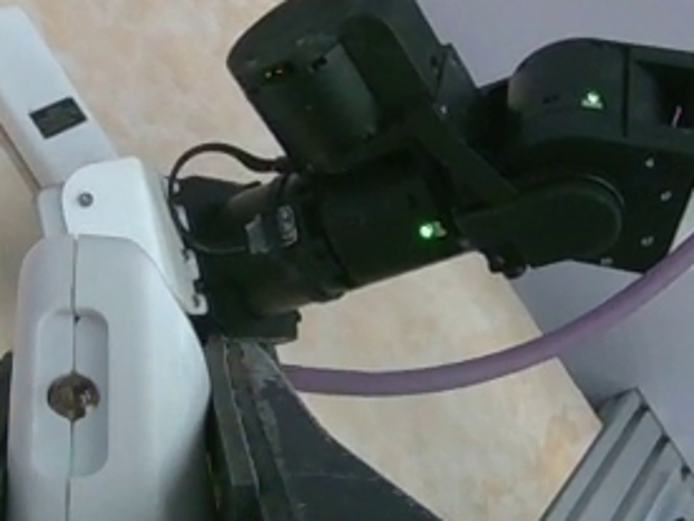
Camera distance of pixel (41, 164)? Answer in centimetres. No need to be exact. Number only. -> 57
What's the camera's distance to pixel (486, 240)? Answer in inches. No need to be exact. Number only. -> 17
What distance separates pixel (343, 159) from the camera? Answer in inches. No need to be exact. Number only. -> 17
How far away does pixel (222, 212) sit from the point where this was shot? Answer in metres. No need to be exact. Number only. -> 0.47
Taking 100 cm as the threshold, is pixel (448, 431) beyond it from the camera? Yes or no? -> no
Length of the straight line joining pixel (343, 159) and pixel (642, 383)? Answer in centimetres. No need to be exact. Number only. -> 59
